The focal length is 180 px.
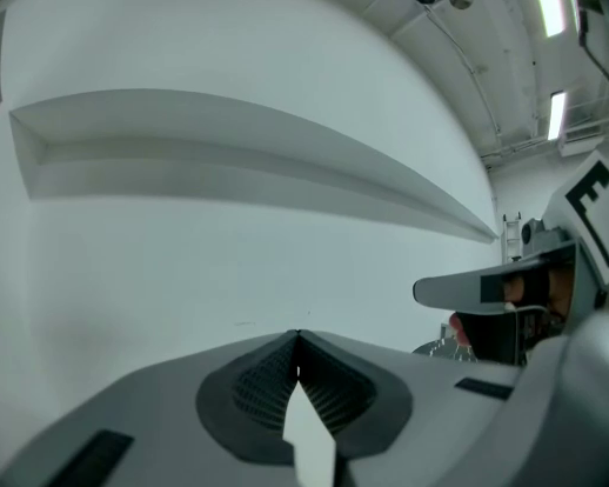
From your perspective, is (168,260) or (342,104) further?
(342,104)

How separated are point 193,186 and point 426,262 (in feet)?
3.33

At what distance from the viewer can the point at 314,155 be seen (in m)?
0.46

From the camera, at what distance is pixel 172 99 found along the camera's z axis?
217 mm

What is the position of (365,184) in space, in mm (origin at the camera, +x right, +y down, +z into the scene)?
(223, -217, 619)

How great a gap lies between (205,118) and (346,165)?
1.317ft

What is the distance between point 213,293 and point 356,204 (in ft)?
1.66

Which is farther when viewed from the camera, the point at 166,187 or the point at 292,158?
the point at 292,158

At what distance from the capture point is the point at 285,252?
446mm

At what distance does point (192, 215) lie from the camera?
0.34m

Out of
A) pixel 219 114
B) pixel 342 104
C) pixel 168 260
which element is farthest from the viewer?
pixel 342 104

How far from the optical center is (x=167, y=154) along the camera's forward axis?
31.7 cm

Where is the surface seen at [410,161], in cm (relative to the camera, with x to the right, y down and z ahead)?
(36.0, -27.4, 52.3)

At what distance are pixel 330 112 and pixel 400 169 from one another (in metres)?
0.31

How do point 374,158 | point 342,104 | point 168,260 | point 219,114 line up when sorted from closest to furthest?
1. point 219,114
2. point 168,260
3. point 342,104
4. point 374,158

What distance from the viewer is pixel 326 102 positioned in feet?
1.18

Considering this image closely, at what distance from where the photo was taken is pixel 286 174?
463 mm

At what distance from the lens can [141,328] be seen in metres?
0.27

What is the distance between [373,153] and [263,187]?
31.2 centimetres

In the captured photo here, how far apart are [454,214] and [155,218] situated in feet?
5.25

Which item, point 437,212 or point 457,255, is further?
point 457,255

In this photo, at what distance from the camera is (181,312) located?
12.48 inches

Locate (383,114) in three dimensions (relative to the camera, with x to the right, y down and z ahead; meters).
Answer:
(0.266, -0.423, 0.488)
